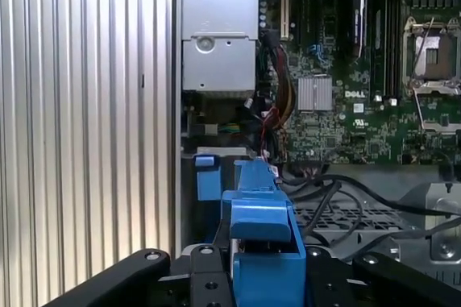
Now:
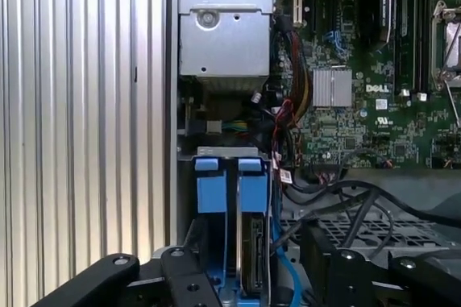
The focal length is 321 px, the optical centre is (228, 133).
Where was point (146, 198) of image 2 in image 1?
[152, 190]
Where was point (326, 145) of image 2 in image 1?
[309, 144]
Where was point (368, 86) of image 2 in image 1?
[347, 92]
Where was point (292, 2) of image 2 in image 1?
[280, 19]
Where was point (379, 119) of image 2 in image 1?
[356, 121]
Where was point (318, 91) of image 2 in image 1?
[303, 97]
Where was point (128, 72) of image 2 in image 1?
[136, 80]
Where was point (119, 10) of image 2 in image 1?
[128, 24]
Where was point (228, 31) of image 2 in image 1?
[222, 54]
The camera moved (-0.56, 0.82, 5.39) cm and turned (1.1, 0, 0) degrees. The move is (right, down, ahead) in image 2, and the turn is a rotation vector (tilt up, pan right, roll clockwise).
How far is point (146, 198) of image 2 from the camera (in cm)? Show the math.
Match in image 1: (152, 190)
Lens distortion: small
With the camera's turn undone = (152, 190) rotated by (-1.1, 0, 0) degrees = (152, 196)
Disparity in x = 152 − 146 = 6 px, too small to triangulate
Depth ≈ 38.7 cm
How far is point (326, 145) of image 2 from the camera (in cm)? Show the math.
Match in image 1: (309, 144)
Lens distortion: small
With the camera's turn undone = (309, 144) rotated by (-1.1, 0, 0) degrees = (309, 150)
Disparity in x = 309 − 326 = -17 px
Pixels from centre = 309 − 228 = 81 px
Depth = (focal length × move right − pixels from centre × move ahead) / disparity = (321 × (-0.56) − 81 × 5.39) / (-17) = (-179.76 − 436.59) / (-17) = -616.35 / (-17) = 36.3 cm
